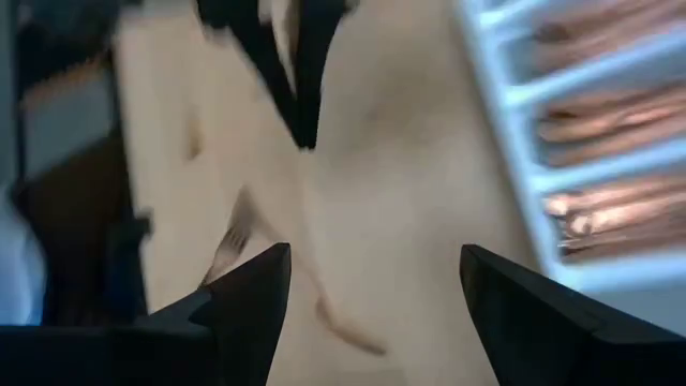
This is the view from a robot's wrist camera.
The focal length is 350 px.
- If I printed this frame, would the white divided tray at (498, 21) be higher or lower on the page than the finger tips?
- higher
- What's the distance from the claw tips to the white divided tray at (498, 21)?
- 8.3 inches
